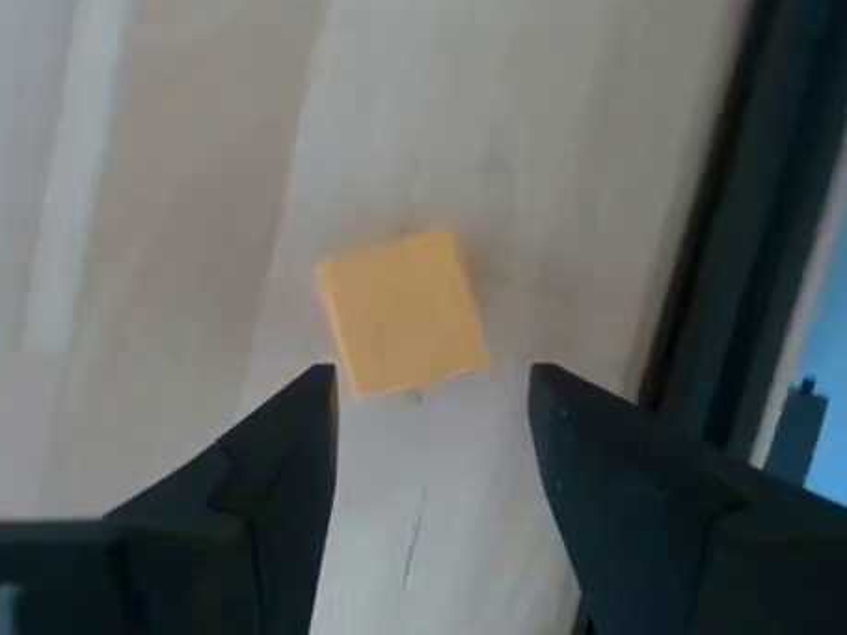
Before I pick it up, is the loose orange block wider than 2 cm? yes
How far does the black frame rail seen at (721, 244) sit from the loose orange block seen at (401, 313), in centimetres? 8
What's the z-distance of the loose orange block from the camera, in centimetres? 12
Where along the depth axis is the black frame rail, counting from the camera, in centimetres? 14
